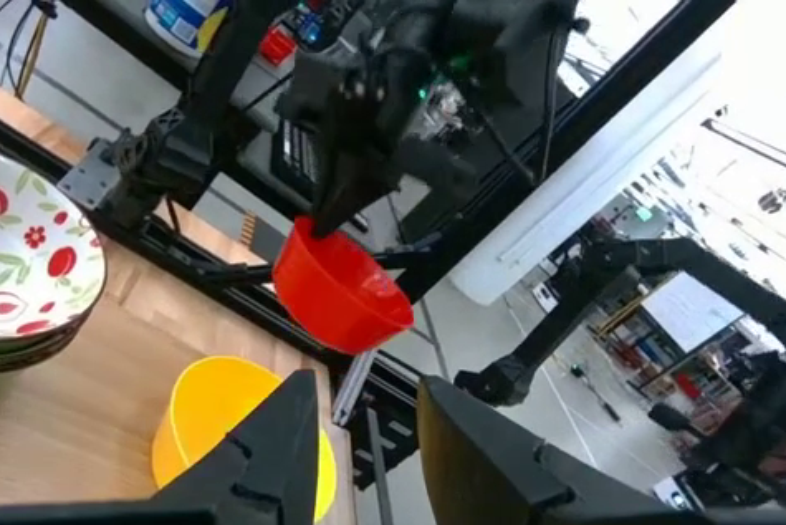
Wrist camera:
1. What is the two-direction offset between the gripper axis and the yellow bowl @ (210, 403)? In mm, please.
87 millimeters to the left, then 128 millimeters down
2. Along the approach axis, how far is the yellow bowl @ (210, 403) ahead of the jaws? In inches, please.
8.5 inches
